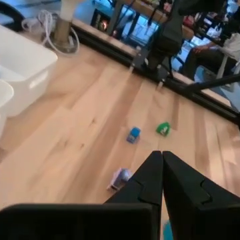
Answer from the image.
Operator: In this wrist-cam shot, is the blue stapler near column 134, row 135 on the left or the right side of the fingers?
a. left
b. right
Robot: a. left
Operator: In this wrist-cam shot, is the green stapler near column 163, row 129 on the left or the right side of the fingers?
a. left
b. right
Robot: b. right
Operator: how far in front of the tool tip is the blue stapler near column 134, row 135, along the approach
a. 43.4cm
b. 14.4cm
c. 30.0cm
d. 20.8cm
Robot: c. 30.0cm
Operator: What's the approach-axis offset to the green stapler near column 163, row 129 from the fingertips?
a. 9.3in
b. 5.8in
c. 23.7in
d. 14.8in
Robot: d. 14.8in
